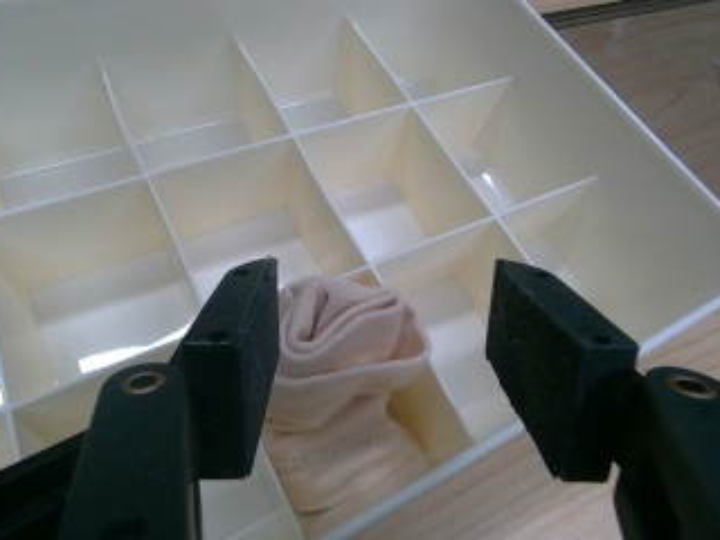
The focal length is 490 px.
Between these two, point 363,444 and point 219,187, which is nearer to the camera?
point 363,444

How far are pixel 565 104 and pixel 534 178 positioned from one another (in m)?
0.04

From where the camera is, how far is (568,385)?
0.243 ft

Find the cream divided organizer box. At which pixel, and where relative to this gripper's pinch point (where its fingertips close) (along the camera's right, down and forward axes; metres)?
(637, 212), offset (0.108, -0.031, 0.088)

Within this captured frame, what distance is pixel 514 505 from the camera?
0.19 metres

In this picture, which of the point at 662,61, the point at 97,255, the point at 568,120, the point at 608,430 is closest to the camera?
the point at 608,430

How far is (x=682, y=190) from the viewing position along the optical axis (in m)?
0.18

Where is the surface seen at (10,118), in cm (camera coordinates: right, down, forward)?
(-14.5, -6.3, 19.4)

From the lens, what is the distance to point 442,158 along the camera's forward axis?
0.679 feet

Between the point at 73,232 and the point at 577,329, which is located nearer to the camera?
the point at 577,329

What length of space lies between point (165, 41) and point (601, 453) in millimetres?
213

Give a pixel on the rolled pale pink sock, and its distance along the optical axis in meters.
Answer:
[345,338], 0.135 meters

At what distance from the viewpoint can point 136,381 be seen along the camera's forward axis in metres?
0.07

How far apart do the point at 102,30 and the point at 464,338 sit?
0.639 feet

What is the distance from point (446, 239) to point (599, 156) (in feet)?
0.27

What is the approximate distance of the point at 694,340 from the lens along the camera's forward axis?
0.24 metres

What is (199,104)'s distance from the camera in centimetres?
23.3

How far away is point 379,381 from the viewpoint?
5.59 inches

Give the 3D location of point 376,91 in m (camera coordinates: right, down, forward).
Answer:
(0.008, -0.086, 0.234)
